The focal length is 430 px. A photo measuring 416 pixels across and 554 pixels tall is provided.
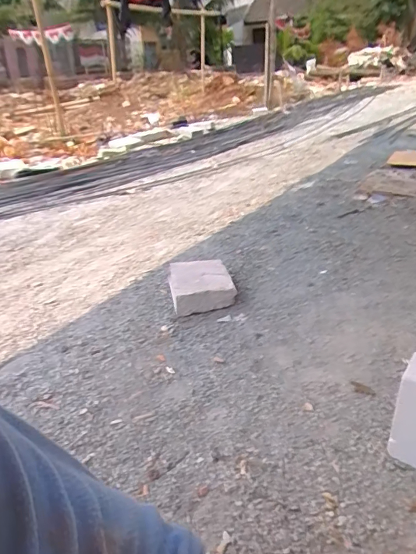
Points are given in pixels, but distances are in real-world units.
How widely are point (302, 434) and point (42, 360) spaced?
28.18 inches

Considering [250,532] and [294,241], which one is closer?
[250,532]

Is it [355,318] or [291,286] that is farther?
[291,286]

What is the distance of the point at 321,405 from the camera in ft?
3.218

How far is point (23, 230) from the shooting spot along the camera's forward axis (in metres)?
2.059

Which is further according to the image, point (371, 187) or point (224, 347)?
point (371, 187)

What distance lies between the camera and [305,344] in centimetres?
118.0

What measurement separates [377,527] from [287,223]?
58.88 inches

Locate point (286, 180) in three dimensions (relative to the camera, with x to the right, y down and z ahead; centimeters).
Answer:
(51.5, -63.4, 280.5)

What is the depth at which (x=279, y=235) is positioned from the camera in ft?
6.311

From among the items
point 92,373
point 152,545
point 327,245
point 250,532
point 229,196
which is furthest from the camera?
point 229,196

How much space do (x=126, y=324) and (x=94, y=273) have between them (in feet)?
1.327

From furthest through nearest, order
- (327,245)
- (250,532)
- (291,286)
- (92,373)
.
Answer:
1. (327,245)
2. (291,286)
3. (92,373)
4. (250,532)

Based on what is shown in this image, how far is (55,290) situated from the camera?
1528mm

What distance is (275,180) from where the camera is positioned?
9.237ft

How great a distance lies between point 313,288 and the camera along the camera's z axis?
145.9 cm

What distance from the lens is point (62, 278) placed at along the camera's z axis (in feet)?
5.324

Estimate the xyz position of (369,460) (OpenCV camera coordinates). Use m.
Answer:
(0.317, 0.360, 0.839)

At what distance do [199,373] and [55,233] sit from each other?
1232mm

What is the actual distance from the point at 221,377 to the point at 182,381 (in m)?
0.100

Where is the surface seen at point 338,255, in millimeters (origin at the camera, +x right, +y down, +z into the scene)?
(513, -83, 1674)

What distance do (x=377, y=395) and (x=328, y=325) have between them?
12.14 inches

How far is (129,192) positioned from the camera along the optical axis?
263.3cm
